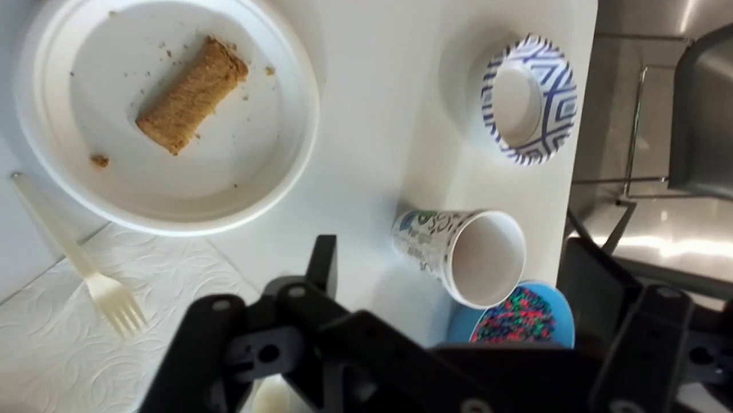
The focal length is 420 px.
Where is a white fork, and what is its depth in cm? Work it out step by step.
Pixel: (110, 294)
Edge pixels: (16, 186), (139, 330)
Span in the image = √((139 - 16)² + (330 - 186)²) = 189 px
Physical span ≈ 14.4 cm
Distance from the camera = focal length · physical span / span in the image = 420 · 14.4 / 189 = 32.0 cm
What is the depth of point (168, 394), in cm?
8.0
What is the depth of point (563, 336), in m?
0.531
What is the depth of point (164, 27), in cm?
34.1
